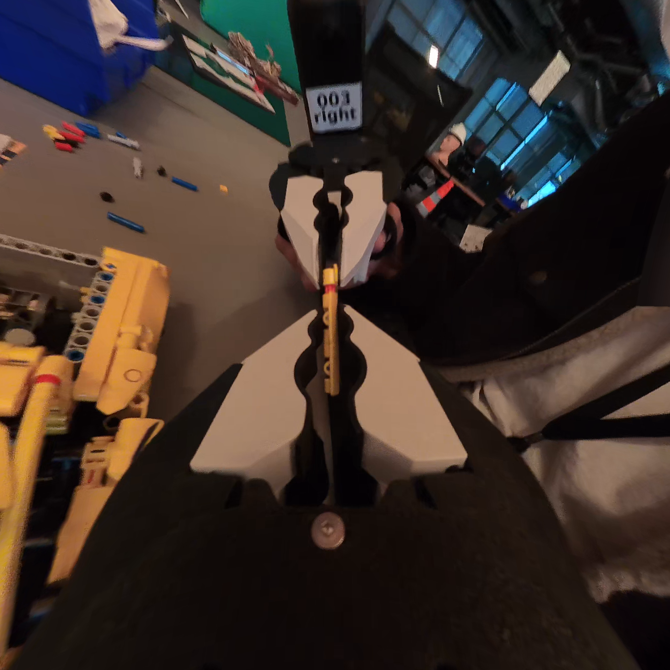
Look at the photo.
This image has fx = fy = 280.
If I'm looking through this camera, how far away is the point at (551,369)?
A: 17.2 centimeters
B: 11.7 centimeters
C: 25.2 centimeters
Answer: C
For this photo, is the point at (630,572) or the point at (45,53) closer to the camera?
A: the point at (630,572)
B: the point at (45,53)
Answer: A
Could you estimate how far the point at (291,409) is from the camera?
A: 15.4 centimeters
B: 3.9 centimeters
C: 7.8 centimeters
Answer: C
For the point at (503,441) and the point at (563,115), whose distance to the camera is larger?
A: the point at (563,115)
B: the point at (503,441)
Answer: A
How far from the point at (563,115) is the point at (630,572)?
A: 677.4 centimeters
B: 362.1 centimeters
Answer: A
From the camera, how far is the point at (313,62)?
A: 37.1 centimeters
B: 18.0 centimeters
C: 8.7 centimeters
Answer: B
